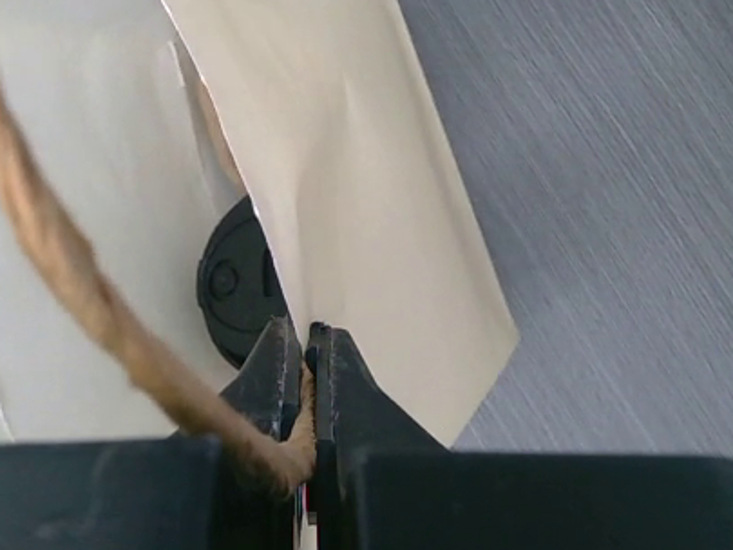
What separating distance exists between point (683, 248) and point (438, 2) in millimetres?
206

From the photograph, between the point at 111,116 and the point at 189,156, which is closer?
the point at 111,116

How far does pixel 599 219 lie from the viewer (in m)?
0.426

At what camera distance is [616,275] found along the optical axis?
42.7 cm

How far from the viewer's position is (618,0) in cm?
42.2

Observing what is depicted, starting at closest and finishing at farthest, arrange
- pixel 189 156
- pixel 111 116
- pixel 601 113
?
pixel 111 116 < pixel 189 156 < pixel 601 113

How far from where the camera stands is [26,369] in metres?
0.245

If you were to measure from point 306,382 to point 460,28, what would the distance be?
1.192 ft

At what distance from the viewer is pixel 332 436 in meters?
0.086

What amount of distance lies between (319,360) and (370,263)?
0.095 meters

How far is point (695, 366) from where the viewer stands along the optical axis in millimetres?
428

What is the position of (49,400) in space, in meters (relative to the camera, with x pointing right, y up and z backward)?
(-0.114, -0.045, -0.249)

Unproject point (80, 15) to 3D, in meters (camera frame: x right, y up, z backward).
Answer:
(-0.118, 0.107, -0.281)

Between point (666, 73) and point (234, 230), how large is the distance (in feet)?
0.920

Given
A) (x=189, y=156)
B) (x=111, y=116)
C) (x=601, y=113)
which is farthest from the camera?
(x=601, y=113)

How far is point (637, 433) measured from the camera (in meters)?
0.430

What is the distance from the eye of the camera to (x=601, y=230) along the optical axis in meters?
0.427

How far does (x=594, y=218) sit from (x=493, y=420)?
0.135 m

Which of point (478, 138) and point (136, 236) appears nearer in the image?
point (136, 236)

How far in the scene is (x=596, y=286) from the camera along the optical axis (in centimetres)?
42.8

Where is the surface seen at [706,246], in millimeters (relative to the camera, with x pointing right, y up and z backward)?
(199, 17, -425)

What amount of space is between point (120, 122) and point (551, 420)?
11.62 inches

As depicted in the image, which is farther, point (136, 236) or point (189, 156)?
point (189, 156)
